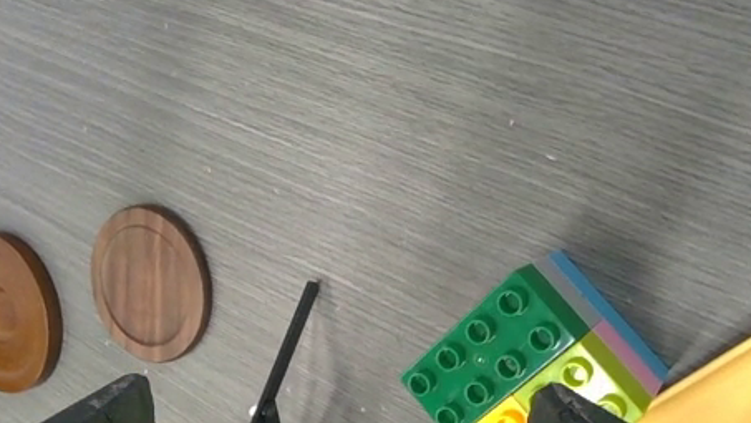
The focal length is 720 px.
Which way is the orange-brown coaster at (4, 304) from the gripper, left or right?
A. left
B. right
A
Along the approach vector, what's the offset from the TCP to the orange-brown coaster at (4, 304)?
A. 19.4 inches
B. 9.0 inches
B
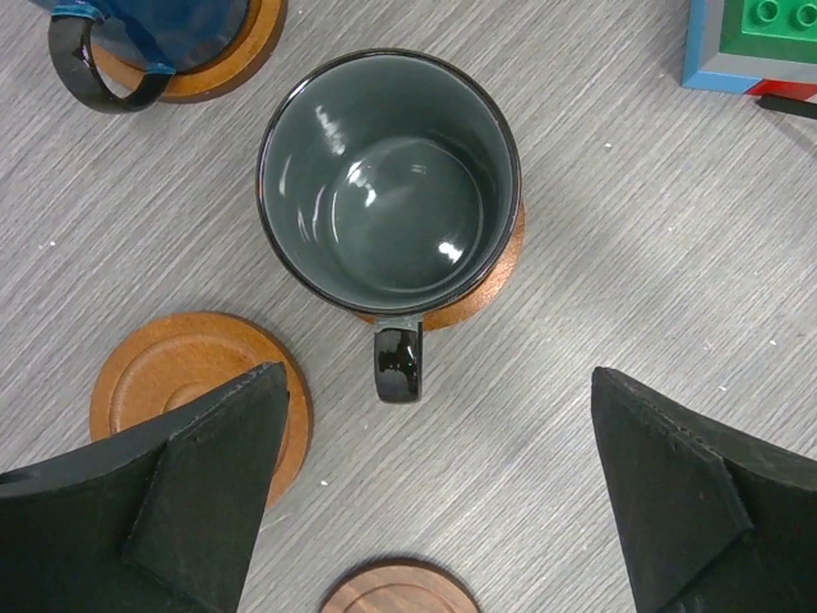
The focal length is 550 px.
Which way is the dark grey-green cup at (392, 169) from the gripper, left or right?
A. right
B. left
B
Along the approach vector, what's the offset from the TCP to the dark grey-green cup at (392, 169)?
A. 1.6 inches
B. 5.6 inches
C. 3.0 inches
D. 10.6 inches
B
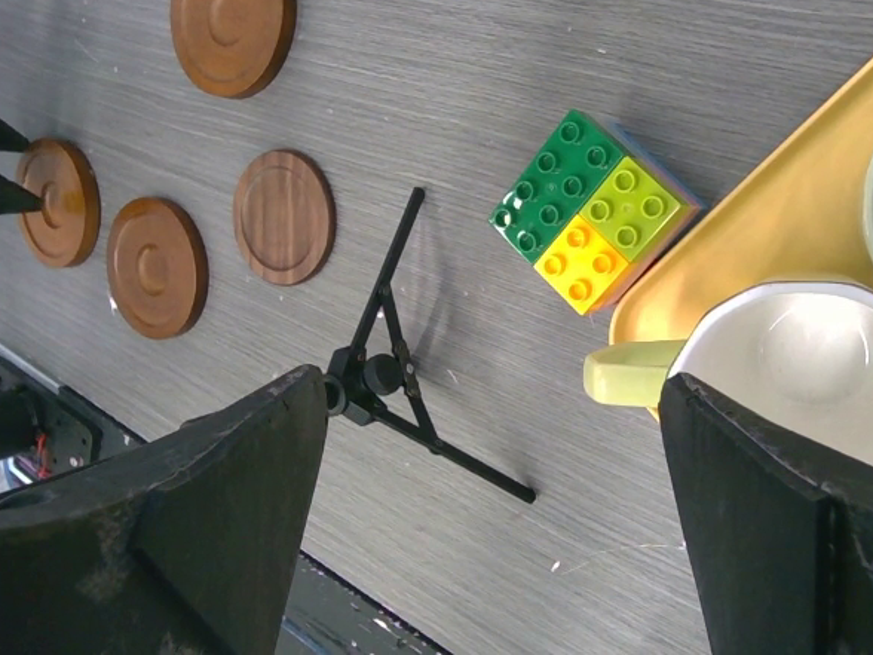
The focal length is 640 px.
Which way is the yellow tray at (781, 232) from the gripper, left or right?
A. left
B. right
B
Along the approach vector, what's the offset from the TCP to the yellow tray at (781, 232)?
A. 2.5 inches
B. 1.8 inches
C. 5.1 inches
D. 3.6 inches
C
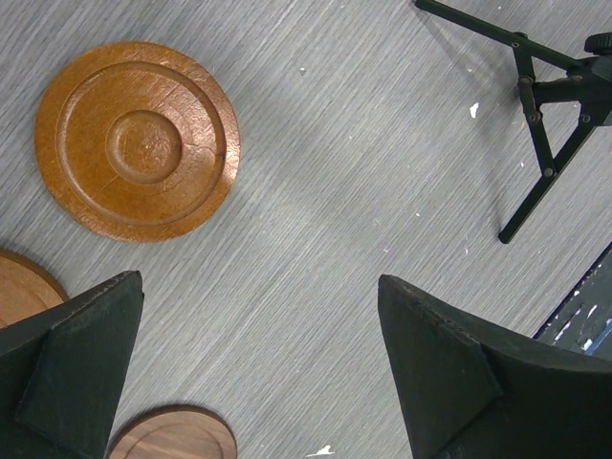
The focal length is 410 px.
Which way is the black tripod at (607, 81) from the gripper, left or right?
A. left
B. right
B
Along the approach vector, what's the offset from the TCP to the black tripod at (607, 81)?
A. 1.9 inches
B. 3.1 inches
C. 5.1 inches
C
